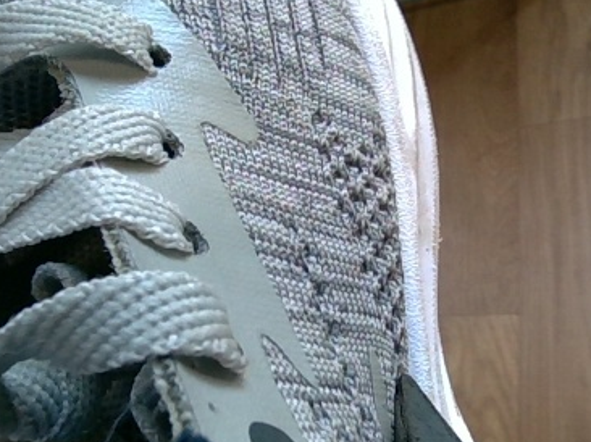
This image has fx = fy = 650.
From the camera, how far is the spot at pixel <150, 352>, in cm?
about 6.0 cm
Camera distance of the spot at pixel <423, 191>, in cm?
about 11.9 cm
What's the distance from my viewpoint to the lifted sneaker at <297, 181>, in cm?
about 8.7 cm
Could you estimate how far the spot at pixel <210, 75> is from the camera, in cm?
about 8.9 cm
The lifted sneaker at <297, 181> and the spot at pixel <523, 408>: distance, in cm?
about 49.5 cm
